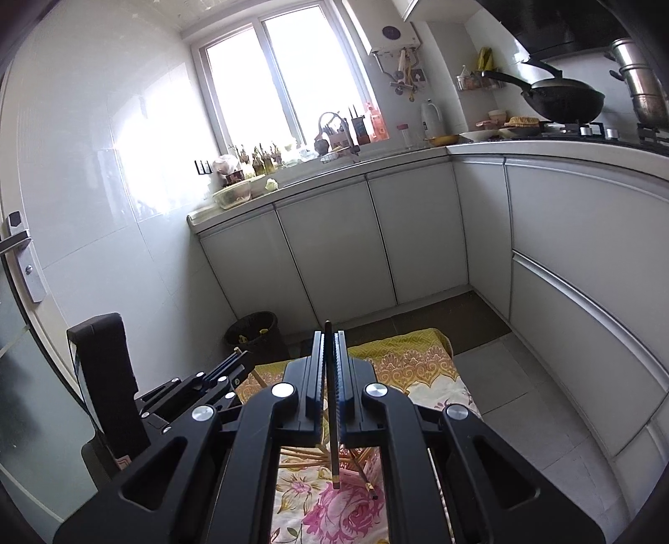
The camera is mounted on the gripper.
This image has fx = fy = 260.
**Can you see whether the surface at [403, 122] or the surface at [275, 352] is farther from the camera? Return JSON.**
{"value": "surface at [403, 122]"}

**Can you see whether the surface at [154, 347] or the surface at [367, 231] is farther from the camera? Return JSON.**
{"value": "surface at [367, 231]"}

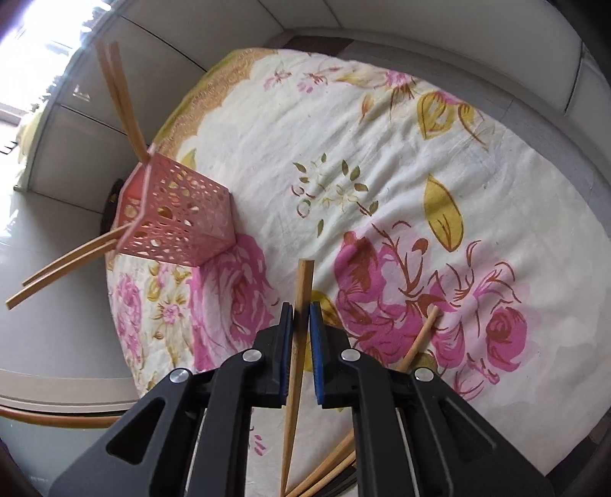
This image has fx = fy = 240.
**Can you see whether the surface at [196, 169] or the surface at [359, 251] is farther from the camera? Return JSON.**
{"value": "surface at [196, 169]"}

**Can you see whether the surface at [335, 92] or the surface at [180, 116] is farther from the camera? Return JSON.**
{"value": "surface at [180, 116]"}

